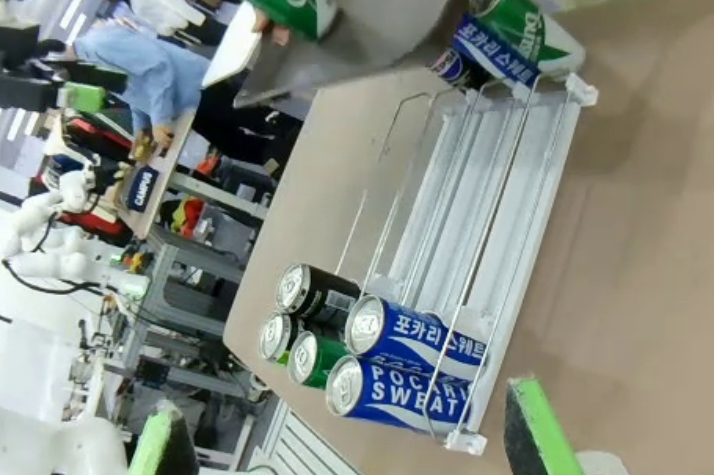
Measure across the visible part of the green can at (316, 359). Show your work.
Real size ~ 4.9 cm
Edges: (309, 386), (323, 337)
Size in the image = sqrt((323 - 309)**2 + (386 - 337)**2) = 51 px
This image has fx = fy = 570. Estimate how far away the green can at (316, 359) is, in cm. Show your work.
Distance from the camera = focal length * real size / size in the image = 570 * 4.9 / 51 = 54.8 cm
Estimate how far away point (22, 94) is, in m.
0.416
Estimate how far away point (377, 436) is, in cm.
63.4
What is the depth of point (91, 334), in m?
2.735
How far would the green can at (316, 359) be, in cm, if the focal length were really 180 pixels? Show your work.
Distance from the camera = focal length * real size / size in the image = 180 * 4.9 / 51 = 17.3 cm
